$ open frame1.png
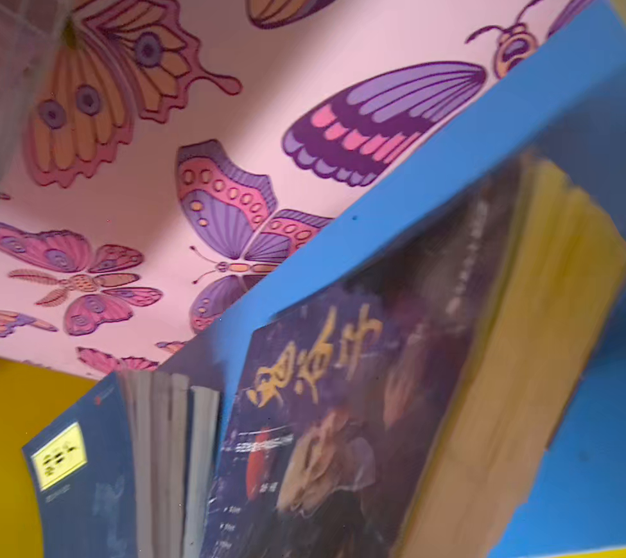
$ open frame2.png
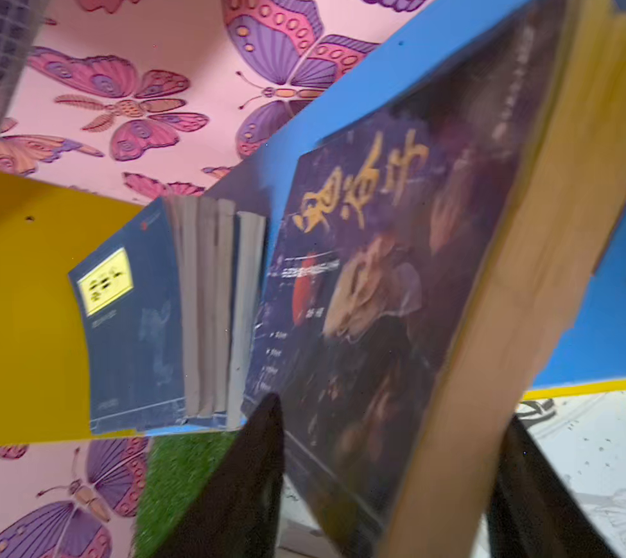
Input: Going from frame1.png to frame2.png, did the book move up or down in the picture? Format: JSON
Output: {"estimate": "up"}
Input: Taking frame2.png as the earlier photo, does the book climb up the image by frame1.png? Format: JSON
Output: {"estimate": "no"}
